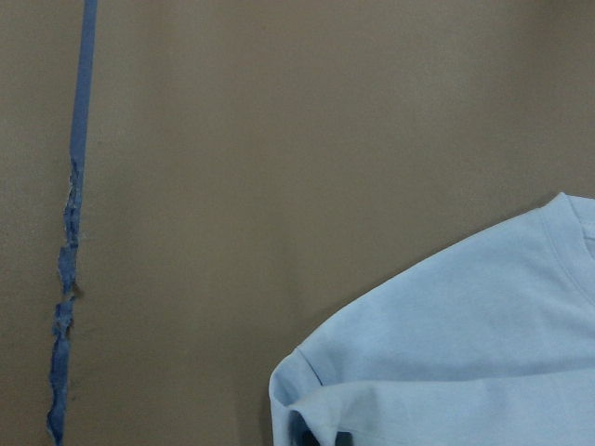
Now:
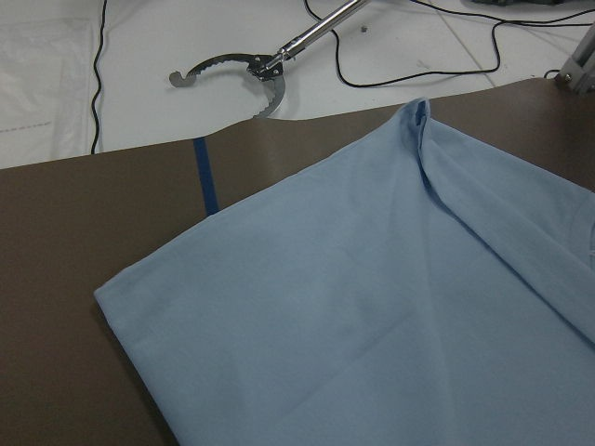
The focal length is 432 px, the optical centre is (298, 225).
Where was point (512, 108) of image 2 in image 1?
out of view
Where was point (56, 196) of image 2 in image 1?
out of view
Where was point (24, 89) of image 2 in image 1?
out of view
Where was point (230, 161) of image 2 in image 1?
out of view
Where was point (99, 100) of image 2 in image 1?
out of view
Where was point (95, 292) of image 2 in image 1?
out of view
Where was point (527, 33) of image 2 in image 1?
out of view
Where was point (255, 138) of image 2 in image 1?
out of view
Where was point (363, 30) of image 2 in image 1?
out of view
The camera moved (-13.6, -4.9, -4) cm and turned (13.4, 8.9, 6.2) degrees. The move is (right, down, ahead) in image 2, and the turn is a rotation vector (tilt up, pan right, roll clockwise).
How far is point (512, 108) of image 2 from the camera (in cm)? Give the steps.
Same point in image 1: out of view, so can't triangulate
Estimated depth ≈ 41.9 cm
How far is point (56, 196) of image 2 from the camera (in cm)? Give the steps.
Same point in image 1: out of view, so can't triangulate
Estimated depth ≈ 34.2 cm
